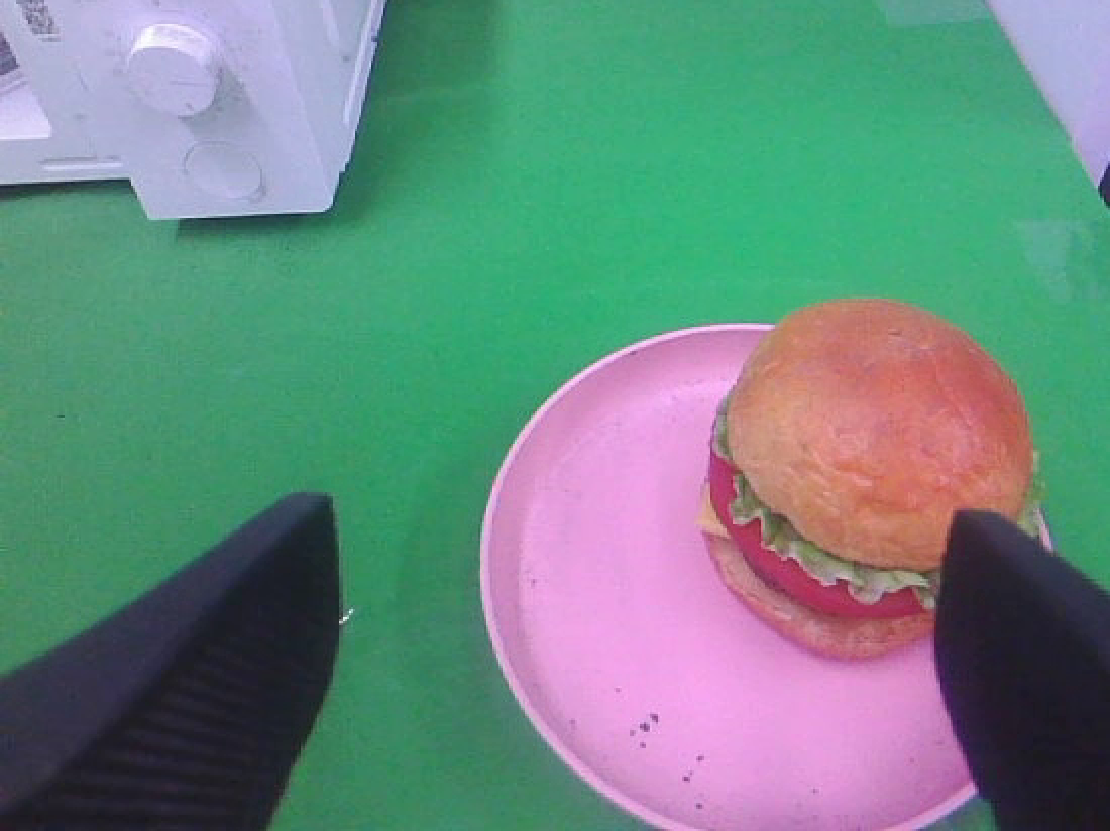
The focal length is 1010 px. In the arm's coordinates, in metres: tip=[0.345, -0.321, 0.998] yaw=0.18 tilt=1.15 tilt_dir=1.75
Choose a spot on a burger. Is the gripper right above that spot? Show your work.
Burger: pixel (874, 466)
Going straight down, the gripper lands: below the picture
Offset right in the picture ≈ 0.066 m
Offset up in the picture ≈ 0.102 m
Picture right, in the arm's axes = (cos(yaw), sin(yaw)) = (cos(0.18), sin(0.18)) = (0.984, 0.179)
Picture up, in the arm's axes = (-sin(yaw), cos(yaw)) = (-0.179, 0.984)
Move = offset right × picture right + offset up × picture up = 0.066 × (0.984, 0.179) + 0.102 × (-0.179, 0.984) = (0.047, 0.112) m
Goal = tip + move = (0.345, -0.321) + (0.047, 0.112) = (0.392, -0.209) m
Distance to move = √(0.047² + 0.112²) = 0.121 m
Lined up (within 0.02 m)? 0.121 ≥ 0.02, so no
